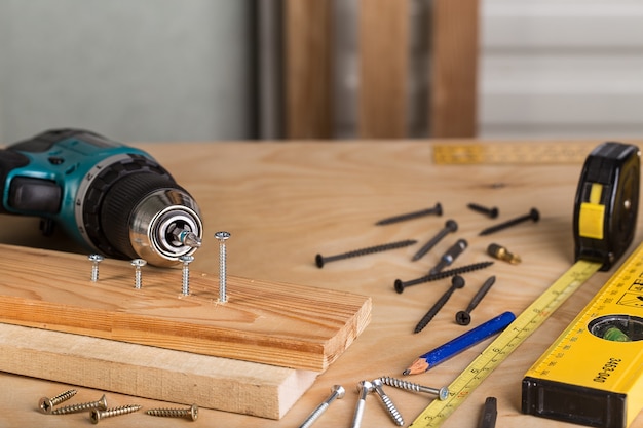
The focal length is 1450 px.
Measured from the camera, the black drywall screw at [363, 251] is 44.4 in away.
When the spot at pixel [258, 260] and the silver screw at [222, 265] are compared by camera distance, the farther is the spot at pixel [258, 260].
Along the camera's viewing axis, the spot at pixel [0, 86] is 65.6 in out.
The spot at pixel [328, 223] appears at a camera distance of 47.5 in.
The camera is separated from the spot at pixel [98, 239] by 41.6 in.
Taking depth into account, the silver screw at [222, 265] and the spot at pixel [0, 86] are 32.1 in apart.
